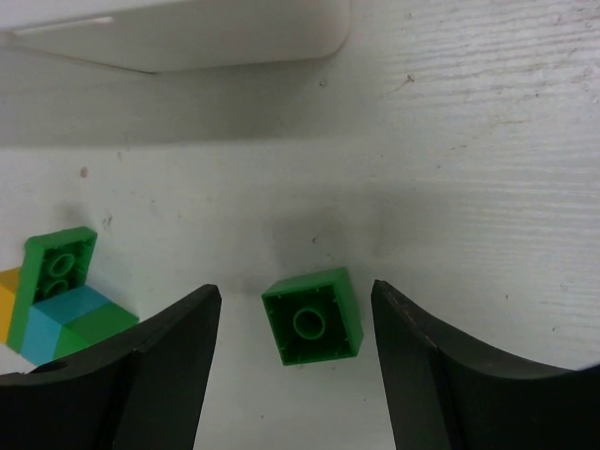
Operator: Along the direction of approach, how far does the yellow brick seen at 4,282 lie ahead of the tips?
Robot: about 2.5 cm
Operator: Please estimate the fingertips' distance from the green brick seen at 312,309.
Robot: about 1.1 cm
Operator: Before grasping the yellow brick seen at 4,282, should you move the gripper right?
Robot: no
